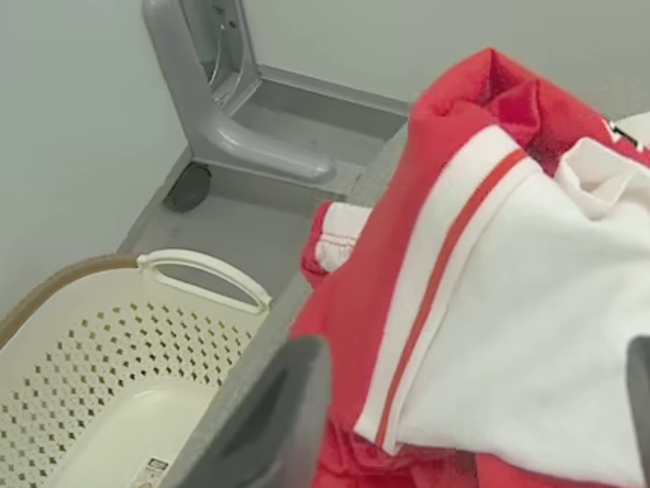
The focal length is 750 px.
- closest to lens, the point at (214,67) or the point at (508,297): point at (508,297)
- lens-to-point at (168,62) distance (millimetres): 734
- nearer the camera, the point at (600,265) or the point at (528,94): point at (600,265)
